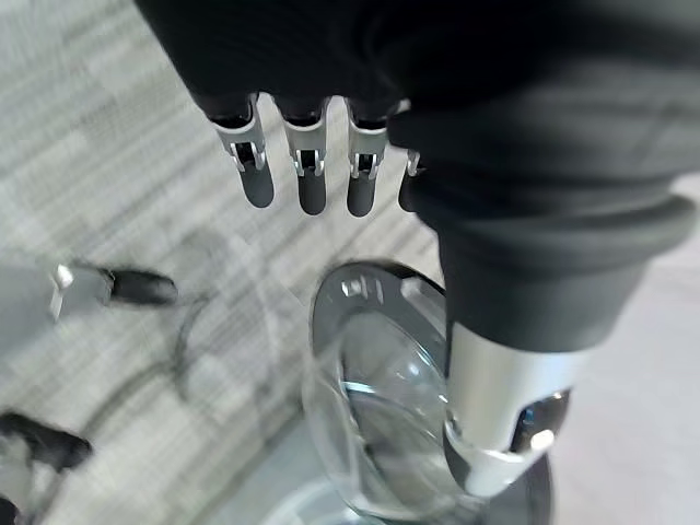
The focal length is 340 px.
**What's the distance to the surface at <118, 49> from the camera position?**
558 mm.

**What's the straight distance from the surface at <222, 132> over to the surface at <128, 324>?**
647 mm.

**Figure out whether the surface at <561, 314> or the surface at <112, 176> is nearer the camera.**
The surface at <561, 314>.

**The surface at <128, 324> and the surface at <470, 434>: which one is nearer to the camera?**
The surface at <470, 434>.

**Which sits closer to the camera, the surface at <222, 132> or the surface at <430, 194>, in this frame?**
The surface at <430, 194>.

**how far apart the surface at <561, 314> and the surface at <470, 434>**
48 mm.

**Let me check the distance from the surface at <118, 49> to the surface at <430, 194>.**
730 mm.

